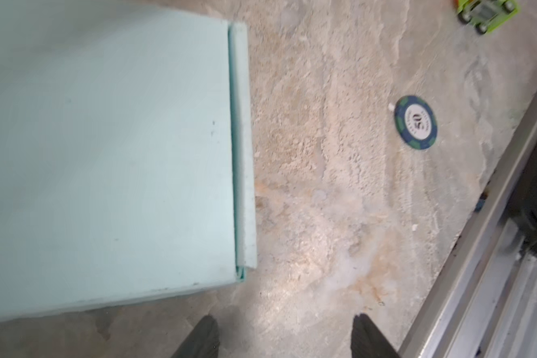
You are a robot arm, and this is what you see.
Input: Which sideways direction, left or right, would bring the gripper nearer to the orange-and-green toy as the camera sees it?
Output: right
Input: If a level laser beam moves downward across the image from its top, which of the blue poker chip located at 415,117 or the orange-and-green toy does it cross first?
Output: the orange-and-green toy
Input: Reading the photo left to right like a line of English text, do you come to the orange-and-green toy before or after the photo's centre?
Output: after
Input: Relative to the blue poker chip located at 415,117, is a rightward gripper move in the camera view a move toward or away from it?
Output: toward
